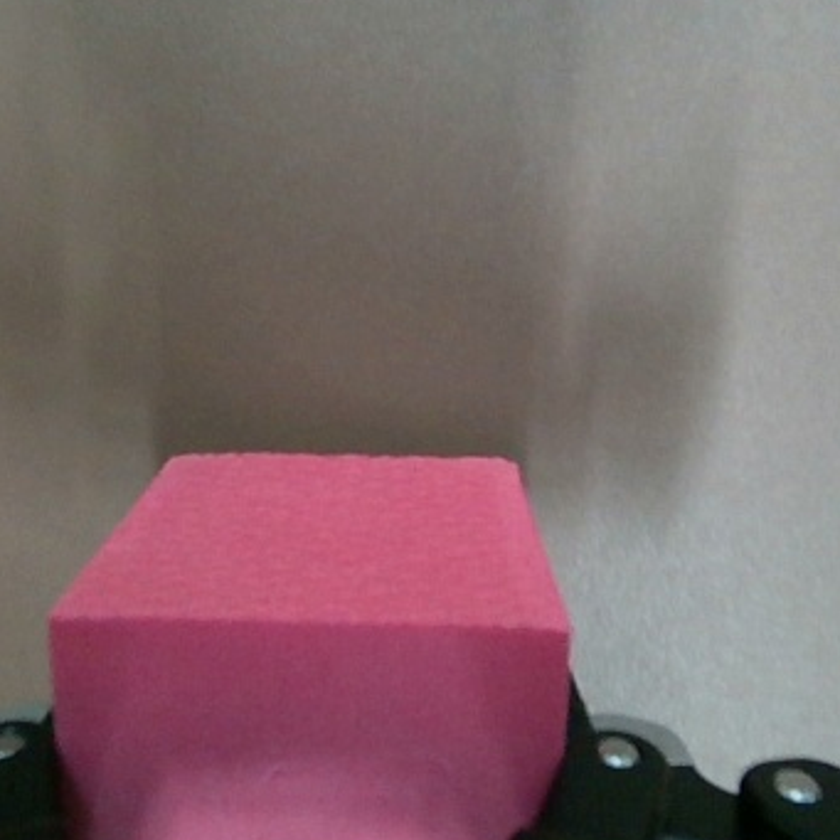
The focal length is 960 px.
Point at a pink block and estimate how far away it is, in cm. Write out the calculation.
Position in the image: (309, 654)
Opposite edges: (55, 683), (567, 683)
Size in the image = 567 - 55 = 512 px
Physical size ~ 5.8 cm
Depth = focal length * physical size / size in the image = 960 * 5.8 / 512 = 10.9 cm
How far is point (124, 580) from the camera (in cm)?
11.5
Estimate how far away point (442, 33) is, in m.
0.17
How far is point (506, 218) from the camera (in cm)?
17.0
